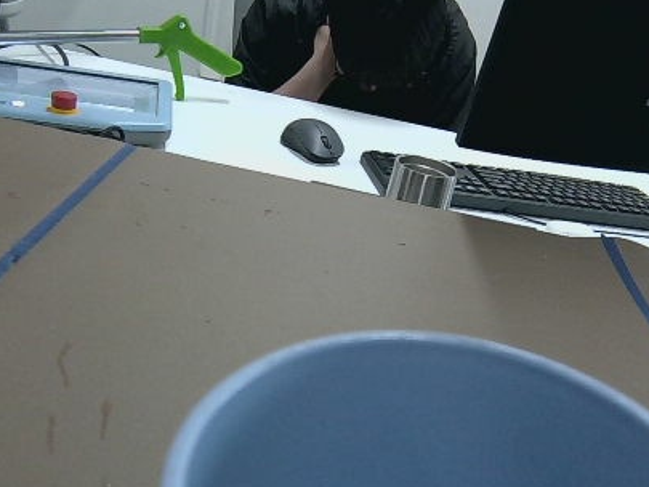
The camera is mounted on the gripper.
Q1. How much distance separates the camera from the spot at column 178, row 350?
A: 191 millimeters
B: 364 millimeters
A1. B

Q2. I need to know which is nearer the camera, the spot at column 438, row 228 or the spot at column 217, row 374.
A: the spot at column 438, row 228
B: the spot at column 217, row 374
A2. B

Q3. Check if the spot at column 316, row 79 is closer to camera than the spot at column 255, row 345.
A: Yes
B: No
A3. B

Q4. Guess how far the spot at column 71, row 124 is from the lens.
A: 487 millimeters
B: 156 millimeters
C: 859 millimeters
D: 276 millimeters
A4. C

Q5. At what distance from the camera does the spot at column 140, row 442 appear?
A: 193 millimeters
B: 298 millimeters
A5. B

